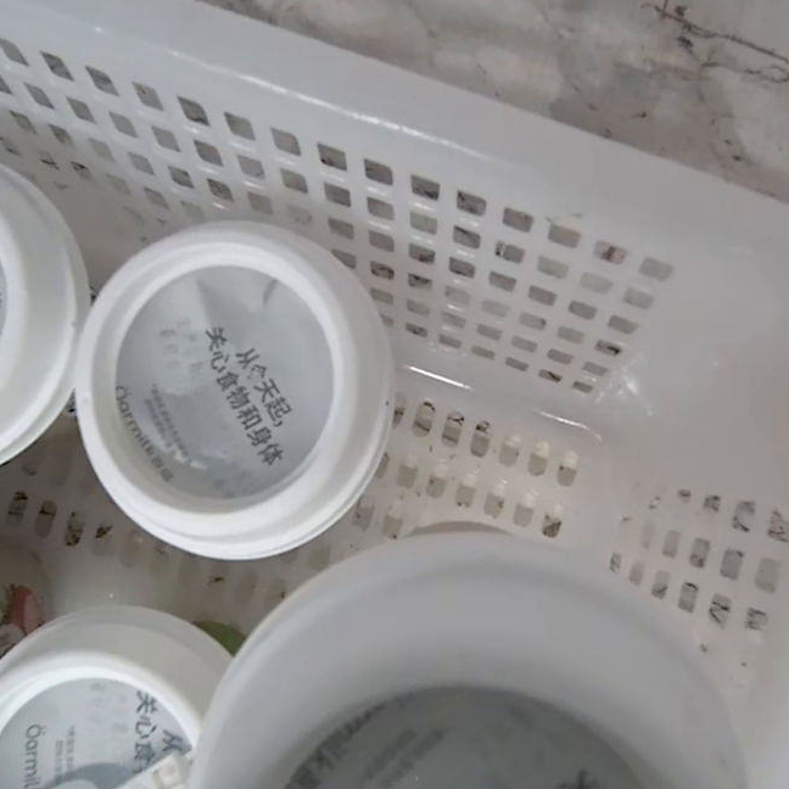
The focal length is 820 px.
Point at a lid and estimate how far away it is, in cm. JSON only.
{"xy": [236, 367], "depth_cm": 17.9}
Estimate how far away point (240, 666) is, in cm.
8.9
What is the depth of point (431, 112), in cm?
15.8
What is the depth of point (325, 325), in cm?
17.5
